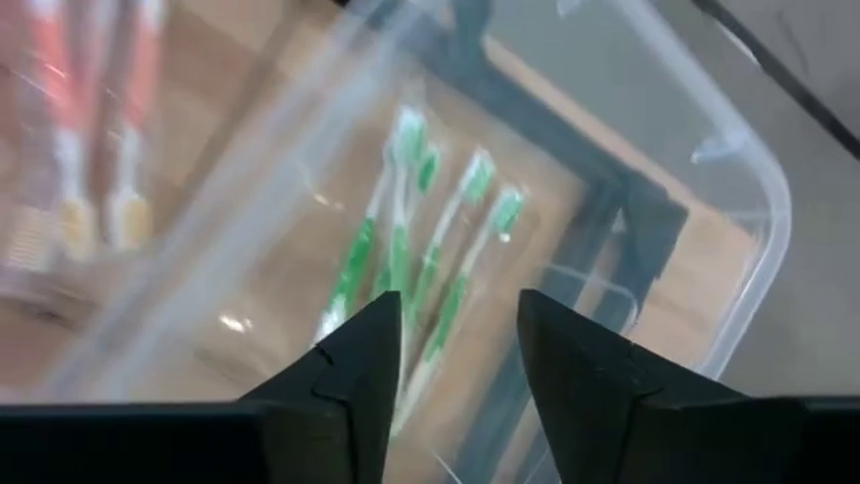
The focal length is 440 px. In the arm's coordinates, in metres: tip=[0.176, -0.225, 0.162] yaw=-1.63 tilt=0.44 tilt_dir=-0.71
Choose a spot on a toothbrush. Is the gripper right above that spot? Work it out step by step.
Toothbrush: pixel (505, 209)
Spot straight below the gripper: (369, 265)
Offset right in the image ≈ 0.095 m
Offset up in the image ≈ 0.037 m
Image right, in the arm's axes = (cos(yaw), sin(yaw)) = (cos(-1.63), sin(-1.63)) = (-0.059, -0.998)
Image up, in the arm's axes = (-sin(yaw), cos(yaw)) = (0.998, -0.059)
Move = offset right · image right + offset up · image up = 0.095 · (-0.059, -0.998) + 0.037 · (0.998, -0.059) = (0.031, -0.097) m
New position = tip + move = (0.176, -0.225) + (0.031, -0.097) = (0.207, -0.322) m
Length of the move = √(0.031² + (-0.097)²) = 0.102 m
Lined up (within 0.02 m)? 0.102 ≥ 0.02, so no
